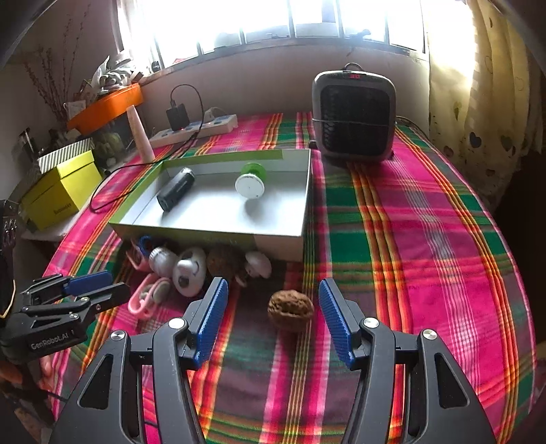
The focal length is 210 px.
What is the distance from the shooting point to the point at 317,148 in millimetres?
323

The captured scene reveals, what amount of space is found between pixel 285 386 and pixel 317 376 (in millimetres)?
23

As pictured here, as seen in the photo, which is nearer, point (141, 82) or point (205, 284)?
point (205, 284)

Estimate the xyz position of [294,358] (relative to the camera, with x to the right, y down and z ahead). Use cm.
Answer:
(1.6, 9.0, 12.6)

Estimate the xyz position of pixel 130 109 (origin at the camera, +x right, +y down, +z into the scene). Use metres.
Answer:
(-0.297, -0.254, 0.316)

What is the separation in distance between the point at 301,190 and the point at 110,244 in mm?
275

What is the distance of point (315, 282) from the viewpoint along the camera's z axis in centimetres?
16.5

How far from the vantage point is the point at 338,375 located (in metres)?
0.11

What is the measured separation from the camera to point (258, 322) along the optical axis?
0.488 feet

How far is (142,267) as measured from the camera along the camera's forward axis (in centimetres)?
17.9

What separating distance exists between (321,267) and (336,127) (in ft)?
0.63

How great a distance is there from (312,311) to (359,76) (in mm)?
271

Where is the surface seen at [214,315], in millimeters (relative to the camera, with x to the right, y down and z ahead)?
(-27, 41, 92)

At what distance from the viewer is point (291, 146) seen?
1.118 feet

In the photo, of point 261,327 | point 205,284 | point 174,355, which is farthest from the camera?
point 205,284

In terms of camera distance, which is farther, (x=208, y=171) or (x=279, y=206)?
(x=208, y=171)

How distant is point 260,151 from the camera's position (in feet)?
0.87

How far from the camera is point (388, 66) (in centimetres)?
38.6

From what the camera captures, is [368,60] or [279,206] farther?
[368,60]

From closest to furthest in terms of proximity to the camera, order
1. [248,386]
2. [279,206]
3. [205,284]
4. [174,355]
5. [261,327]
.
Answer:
1. [174,355]
2. [248,386]
3. [261,327]
4. [205,284]
5. [279,206]

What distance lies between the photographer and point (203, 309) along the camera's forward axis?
0.09 metres

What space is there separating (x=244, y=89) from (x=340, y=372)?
64.6 cm

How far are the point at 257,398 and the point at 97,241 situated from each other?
31.5 cm
